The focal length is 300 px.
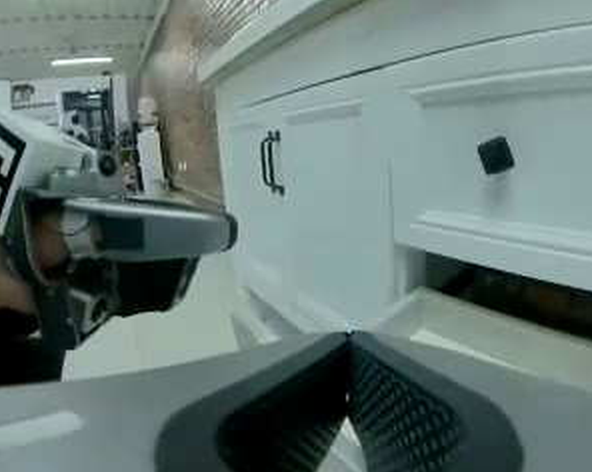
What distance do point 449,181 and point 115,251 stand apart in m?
0.293

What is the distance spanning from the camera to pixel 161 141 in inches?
157.03

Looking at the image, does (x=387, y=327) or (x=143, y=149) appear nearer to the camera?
(x=387, y=327)

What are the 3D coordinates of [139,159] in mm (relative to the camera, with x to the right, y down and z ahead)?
(-2157, -979, 3872)

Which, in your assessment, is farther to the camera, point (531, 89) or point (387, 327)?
point (387, 327)

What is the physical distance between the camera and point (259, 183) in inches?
26.89

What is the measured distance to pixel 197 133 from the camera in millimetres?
2717

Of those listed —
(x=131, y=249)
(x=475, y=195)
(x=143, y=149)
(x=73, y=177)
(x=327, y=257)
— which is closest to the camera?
(x=131, y=249)

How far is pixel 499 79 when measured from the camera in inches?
7.82

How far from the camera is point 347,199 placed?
1.418ft

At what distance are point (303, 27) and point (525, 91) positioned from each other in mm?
344

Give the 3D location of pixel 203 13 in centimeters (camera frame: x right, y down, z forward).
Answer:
(-83.0, -177.1, 204.8)

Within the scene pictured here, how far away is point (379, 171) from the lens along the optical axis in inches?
14.23

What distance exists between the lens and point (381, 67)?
1.032 ft

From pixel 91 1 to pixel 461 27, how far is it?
5230 millimetres

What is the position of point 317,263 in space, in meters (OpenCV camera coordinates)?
(0.038, 0.050, 0.556)

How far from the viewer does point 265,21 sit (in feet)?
1.417

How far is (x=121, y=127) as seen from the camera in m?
4.043

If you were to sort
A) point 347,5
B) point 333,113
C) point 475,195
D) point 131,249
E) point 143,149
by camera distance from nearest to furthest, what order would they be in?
point 131,249, point 475,195, point 347,5, point 333,113, point 143,149

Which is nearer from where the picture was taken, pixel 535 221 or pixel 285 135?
pixel 535 221

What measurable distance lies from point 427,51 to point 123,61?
550.3 cm

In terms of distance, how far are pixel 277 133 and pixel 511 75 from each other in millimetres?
433

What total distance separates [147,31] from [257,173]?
16.348 feet
